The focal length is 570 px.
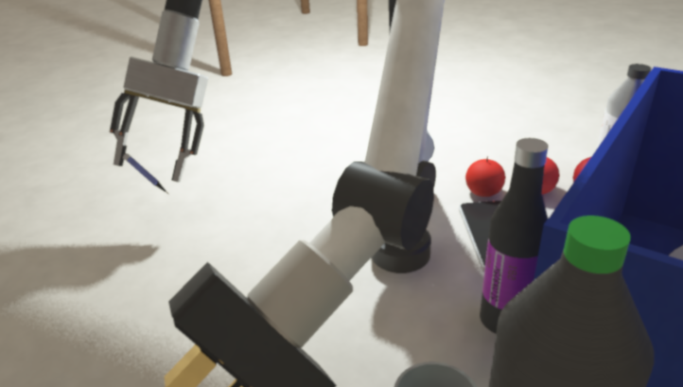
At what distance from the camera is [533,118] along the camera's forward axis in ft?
3.66

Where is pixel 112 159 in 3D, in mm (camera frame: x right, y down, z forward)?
(-428, -63, 1059)

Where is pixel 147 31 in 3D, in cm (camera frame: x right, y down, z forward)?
(-59.4, -49.4, 174.2)

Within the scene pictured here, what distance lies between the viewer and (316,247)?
0.47 meters

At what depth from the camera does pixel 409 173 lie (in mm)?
490

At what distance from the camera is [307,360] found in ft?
1.49

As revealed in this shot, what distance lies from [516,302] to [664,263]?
0.15 meters

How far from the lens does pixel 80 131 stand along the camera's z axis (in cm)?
116.6

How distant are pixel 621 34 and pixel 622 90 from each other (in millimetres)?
751

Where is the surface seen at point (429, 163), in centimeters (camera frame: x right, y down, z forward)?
(10.7, -3.6, 69.3)

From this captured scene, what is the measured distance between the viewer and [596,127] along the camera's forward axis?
1073mm

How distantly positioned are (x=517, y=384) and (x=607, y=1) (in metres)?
1.73

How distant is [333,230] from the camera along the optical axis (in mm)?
470

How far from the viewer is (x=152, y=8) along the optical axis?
197.8 centimetres

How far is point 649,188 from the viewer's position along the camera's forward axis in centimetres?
79.8

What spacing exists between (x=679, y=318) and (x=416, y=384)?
22.3 centimetres
